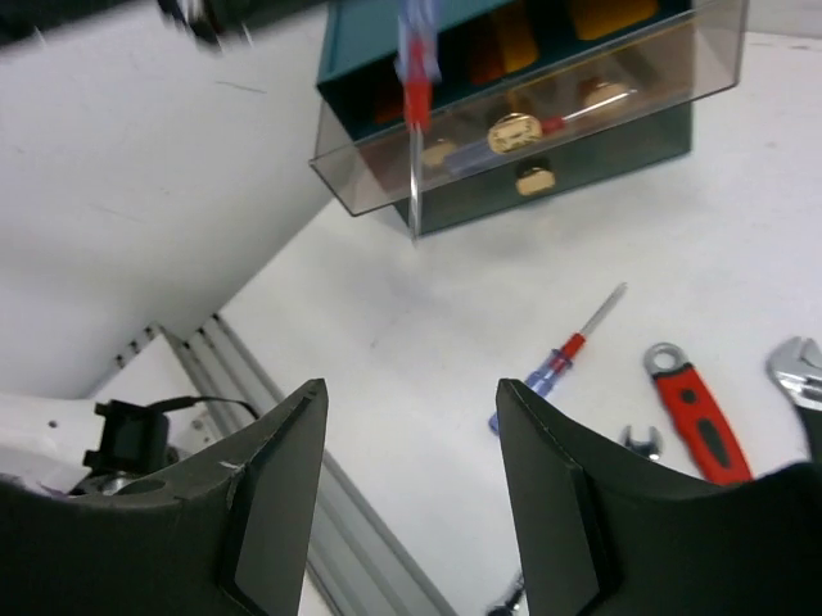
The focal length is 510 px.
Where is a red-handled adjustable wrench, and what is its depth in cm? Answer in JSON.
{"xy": [700, 422], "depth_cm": 38.7}
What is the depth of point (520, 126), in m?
0.377
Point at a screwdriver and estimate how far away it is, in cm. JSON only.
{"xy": [555, 366], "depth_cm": 46.0}
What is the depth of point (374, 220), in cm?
69.9
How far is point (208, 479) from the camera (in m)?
0.077
